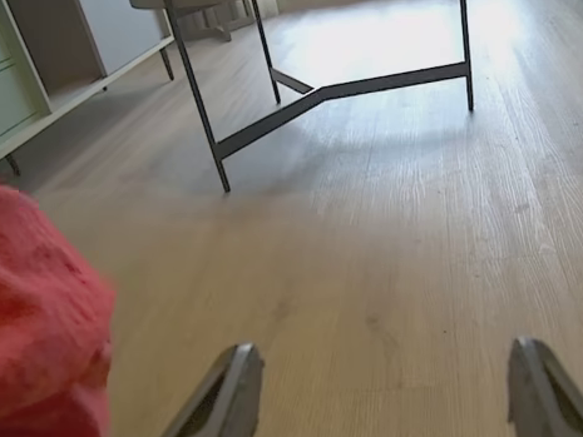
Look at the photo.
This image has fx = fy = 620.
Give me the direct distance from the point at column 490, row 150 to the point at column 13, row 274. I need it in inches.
~53.7 inches.

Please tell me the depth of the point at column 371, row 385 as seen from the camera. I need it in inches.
~32.9 inches.

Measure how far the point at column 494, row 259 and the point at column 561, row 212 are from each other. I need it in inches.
~7.5 inches.

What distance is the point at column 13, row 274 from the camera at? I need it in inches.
~6.4 inches.

